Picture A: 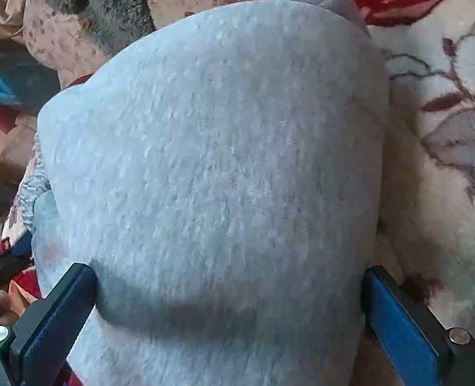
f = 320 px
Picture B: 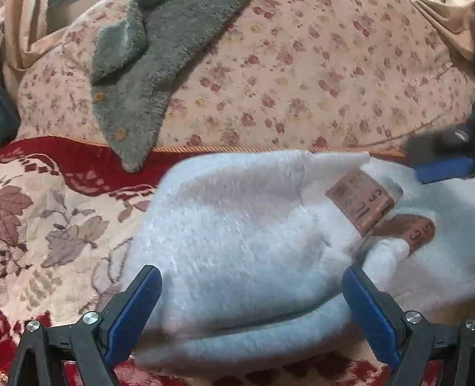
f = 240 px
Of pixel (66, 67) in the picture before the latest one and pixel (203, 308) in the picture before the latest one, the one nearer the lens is pixel (203, 308) in the picture before the latest one.
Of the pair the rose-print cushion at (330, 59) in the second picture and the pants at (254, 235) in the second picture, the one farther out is the rose-print cushion.
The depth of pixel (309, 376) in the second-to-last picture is 9.5 cm.
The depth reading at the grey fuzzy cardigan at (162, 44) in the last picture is 41.5 cm.
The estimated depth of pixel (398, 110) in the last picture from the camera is 45.1 cm.
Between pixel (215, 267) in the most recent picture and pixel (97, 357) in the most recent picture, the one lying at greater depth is pixel (215, 267) in the most recent picture.
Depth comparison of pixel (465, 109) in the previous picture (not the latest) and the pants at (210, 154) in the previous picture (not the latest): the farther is pixel (465, 109) in the previous picture (not the latest).
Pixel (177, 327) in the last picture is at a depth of 11.1 cm.
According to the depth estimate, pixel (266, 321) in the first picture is 9.5 cm from the camera.
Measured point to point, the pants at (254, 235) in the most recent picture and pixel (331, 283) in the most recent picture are 6.0 cm apart.
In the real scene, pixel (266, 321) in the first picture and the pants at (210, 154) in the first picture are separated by 5.8 cm, point to point.
